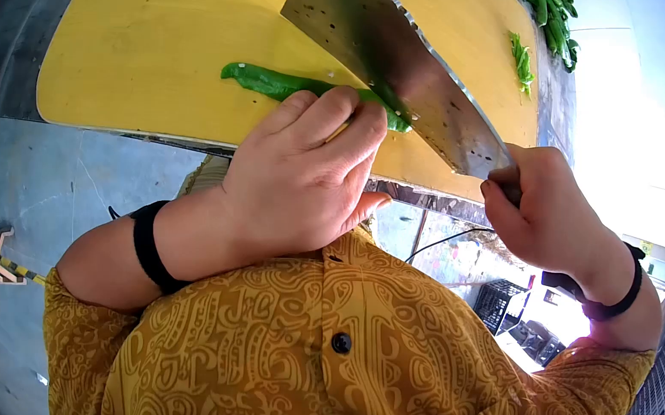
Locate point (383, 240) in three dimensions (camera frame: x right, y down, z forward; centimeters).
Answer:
(23.6, 15.4, 119.9)

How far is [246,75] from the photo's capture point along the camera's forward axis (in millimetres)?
145

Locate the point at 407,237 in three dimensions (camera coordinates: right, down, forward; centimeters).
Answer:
(36.7, 14.7, 124.1)

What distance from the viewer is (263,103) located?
0.157m

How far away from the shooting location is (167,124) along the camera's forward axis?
138 millimetres

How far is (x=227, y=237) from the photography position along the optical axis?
15.2cm

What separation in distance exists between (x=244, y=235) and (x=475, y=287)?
1.996m

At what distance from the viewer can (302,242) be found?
0.540ft

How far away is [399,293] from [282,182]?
0.104 m

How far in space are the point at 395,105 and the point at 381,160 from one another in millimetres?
46

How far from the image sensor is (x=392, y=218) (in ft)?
3.856

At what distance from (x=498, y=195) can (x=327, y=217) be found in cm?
11.6

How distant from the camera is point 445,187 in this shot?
0.240 metres

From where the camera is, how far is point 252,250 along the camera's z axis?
0.159m

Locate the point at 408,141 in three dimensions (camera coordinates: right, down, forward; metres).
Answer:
(0.063, -0.055, 0.209)

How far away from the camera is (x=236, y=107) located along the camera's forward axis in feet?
0.500

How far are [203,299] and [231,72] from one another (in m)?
0.140
